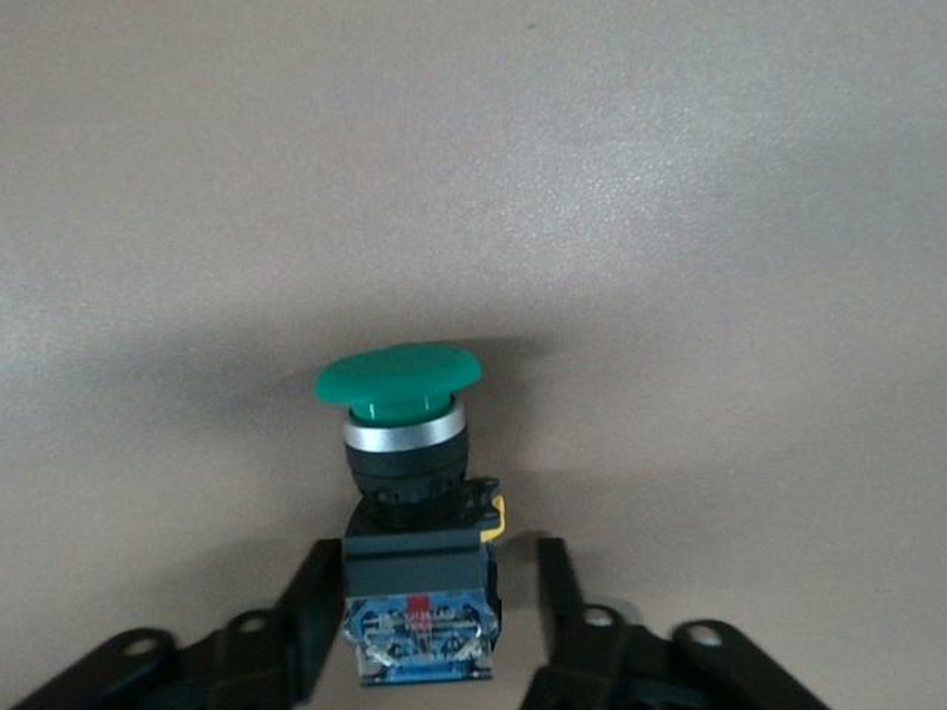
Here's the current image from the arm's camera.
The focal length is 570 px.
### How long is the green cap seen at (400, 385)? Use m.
0.037 m

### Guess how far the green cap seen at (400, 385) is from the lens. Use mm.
130 mm

